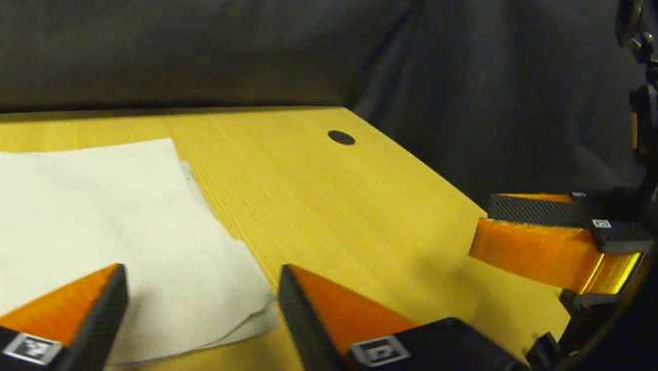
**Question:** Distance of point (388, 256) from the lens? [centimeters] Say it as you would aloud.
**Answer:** Thirty-three centimetres.

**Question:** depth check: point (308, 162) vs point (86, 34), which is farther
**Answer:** Point (308, 162).

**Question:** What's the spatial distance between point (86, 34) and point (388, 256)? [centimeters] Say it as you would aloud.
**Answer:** Forty-five centimetres.

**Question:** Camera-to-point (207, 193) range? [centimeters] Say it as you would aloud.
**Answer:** Thirty-one centimetres.

